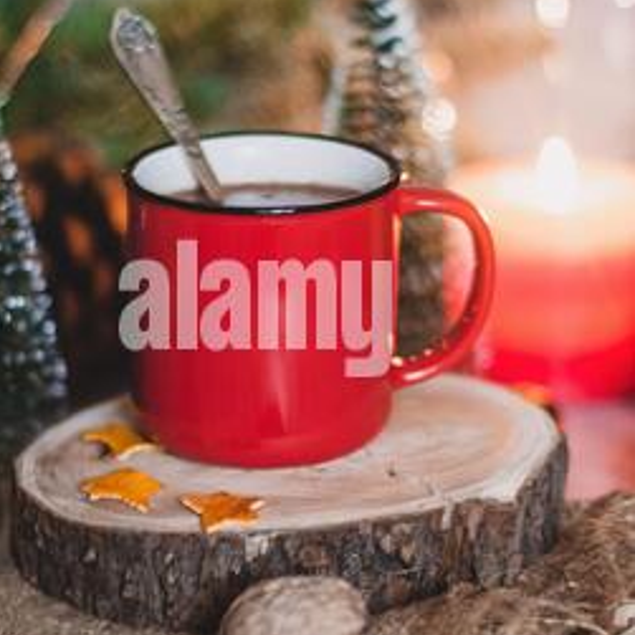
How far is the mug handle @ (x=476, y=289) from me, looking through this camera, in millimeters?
927mm.
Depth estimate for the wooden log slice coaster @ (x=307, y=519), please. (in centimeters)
85.7cm.
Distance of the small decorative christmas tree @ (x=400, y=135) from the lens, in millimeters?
1016mm.
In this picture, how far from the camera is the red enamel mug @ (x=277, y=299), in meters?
0.872m.
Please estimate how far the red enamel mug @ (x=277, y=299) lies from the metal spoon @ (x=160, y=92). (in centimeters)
7.9cm.
